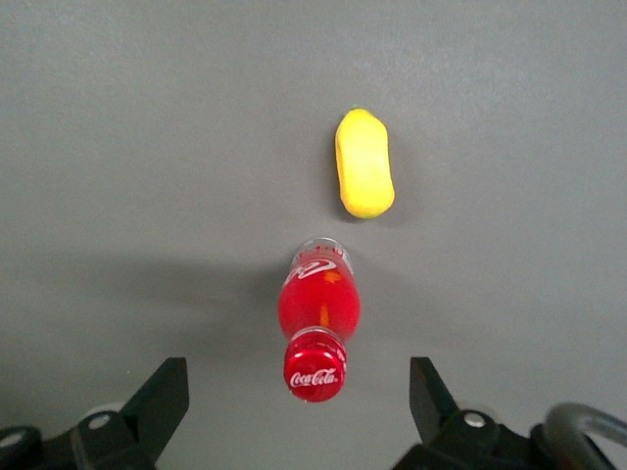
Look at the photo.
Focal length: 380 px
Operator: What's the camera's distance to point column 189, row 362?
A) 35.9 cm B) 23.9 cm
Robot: A
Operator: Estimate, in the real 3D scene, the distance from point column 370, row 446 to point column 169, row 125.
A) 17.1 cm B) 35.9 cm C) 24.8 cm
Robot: B
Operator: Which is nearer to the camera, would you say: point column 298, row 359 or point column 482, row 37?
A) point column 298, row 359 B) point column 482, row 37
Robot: A
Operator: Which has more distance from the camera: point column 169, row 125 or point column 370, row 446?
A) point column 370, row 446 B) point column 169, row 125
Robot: A
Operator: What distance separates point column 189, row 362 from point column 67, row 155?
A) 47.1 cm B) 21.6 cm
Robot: B
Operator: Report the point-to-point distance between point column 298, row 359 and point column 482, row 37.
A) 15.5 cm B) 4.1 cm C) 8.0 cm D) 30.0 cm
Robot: D
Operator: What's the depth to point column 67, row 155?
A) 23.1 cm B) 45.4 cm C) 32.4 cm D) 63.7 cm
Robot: C
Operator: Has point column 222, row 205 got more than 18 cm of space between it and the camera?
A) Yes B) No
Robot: A
